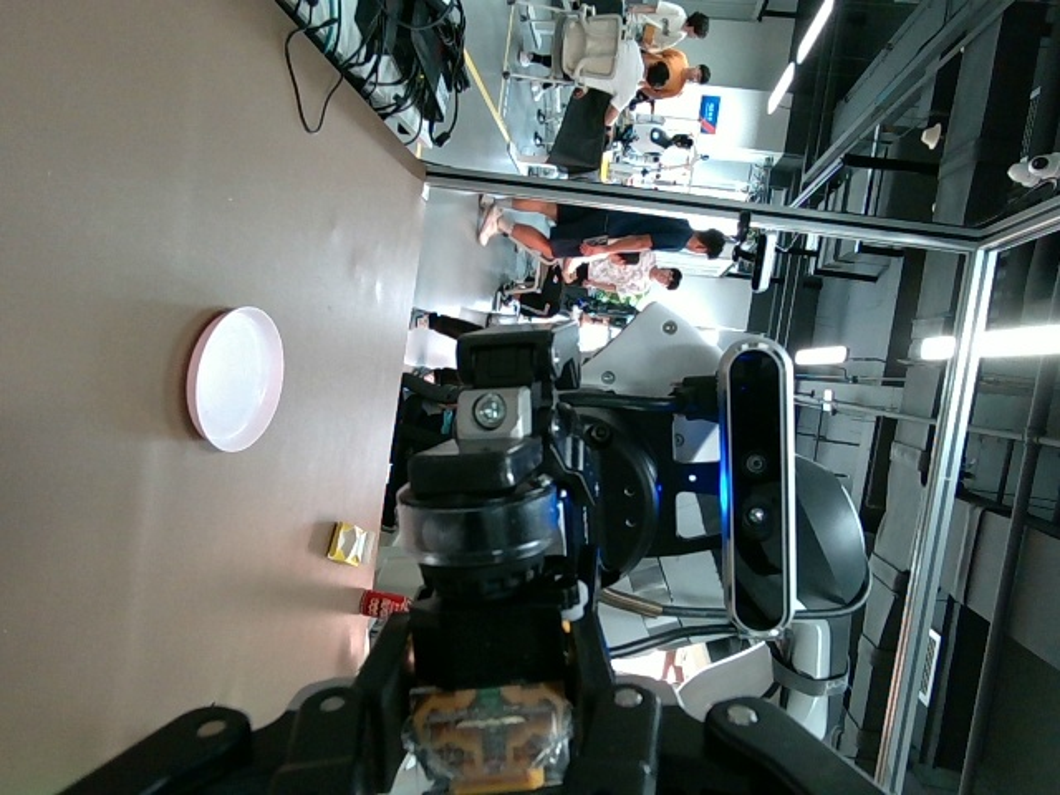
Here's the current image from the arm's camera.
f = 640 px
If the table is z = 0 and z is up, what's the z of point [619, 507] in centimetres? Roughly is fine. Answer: 49
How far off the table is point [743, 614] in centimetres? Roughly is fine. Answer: 54
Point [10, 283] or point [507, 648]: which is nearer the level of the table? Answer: point [10, 283]
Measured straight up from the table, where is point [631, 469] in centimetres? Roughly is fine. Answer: 49
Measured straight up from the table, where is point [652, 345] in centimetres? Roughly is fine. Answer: 49
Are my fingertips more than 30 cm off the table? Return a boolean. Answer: True
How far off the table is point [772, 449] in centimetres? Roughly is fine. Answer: 54
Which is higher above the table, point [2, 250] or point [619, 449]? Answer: point [619, 449]
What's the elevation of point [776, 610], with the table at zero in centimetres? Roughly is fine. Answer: 55
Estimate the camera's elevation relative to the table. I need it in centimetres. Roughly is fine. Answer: 48
